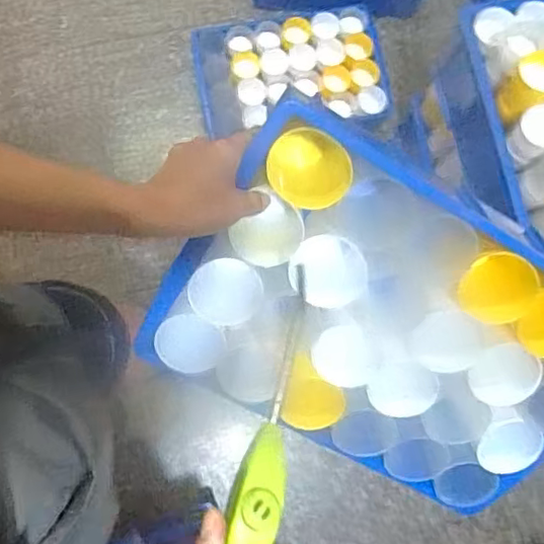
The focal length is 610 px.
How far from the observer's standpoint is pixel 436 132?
3.789 ft

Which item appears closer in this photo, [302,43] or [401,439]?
[401,439]

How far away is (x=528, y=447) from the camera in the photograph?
601 millimetres

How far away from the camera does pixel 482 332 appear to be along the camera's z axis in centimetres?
53.6

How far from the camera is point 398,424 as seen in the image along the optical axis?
0.587 meters

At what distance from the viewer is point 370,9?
1.364 m

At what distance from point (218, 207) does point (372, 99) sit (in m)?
0.960

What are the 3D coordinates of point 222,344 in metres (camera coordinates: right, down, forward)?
(-0.046, 0.064, 0.548)

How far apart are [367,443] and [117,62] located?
1.087 m

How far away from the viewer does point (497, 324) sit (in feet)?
1.745

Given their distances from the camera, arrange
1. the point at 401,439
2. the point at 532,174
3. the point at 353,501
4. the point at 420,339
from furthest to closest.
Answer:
1. the point at 353,501
2. the point at 532,174
3. the point at 401,439
4. the point at 420,339

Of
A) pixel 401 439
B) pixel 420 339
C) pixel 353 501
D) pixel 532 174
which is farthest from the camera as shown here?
pixel 353 501

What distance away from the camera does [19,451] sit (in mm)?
402

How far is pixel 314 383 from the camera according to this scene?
56.0 centimetres

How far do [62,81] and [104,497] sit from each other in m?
1.093

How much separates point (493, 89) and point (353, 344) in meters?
0.546

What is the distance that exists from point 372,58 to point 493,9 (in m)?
0.388

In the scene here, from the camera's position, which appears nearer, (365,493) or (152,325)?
(152,325)

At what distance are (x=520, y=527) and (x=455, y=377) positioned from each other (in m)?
0.875

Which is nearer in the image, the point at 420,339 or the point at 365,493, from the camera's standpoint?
the point at 420,339

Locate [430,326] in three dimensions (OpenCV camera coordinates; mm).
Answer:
(133, 45, 534)

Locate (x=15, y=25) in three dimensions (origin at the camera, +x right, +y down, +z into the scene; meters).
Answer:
(-0.591, -0.566, 1.326)

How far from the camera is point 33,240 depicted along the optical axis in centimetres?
123.8
